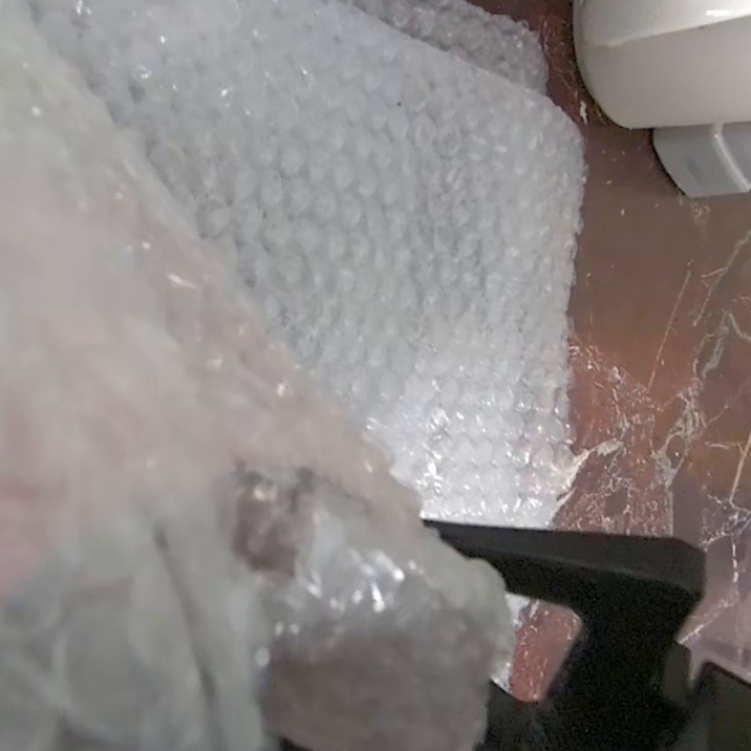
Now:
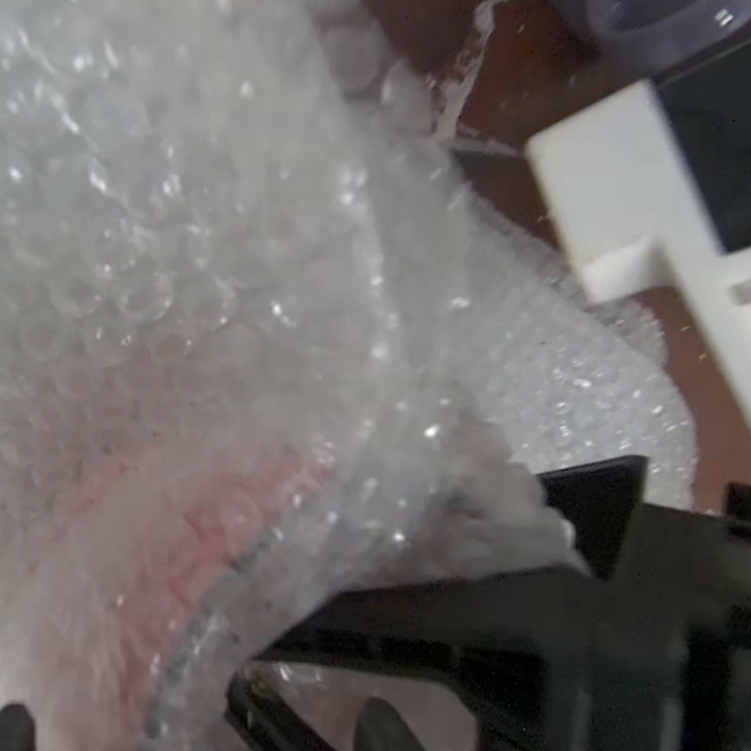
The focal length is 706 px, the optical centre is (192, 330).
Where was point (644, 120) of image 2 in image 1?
moved
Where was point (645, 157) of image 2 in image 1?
moved
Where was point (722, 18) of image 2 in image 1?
out of view
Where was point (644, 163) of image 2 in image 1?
moved
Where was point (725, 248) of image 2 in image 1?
moved
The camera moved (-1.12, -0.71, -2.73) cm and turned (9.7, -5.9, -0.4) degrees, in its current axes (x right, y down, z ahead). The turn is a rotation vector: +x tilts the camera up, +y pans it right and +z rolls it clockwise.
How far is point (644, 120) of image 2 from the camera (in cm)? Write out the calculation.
Match in image 1: it moved, so can't triangulate
Depth ~ 11.9 cm
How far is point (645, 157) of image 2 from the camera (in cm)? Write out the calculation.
Match in image 1: it moved, so can't triangulate
Depth ~ 11.9 cm
